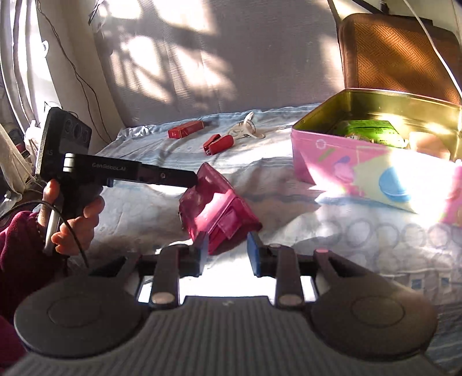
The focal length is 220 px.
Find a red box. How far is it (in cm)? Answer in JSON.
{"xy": [182, 131], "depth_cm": 54.8}
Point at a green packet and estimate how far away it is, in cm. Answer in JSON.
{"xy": [374, 131], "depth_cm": 28.8}
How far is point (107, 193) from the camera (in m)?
0.400
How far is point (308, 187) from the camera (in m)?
0.260
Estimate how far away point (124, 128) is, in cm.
77.6
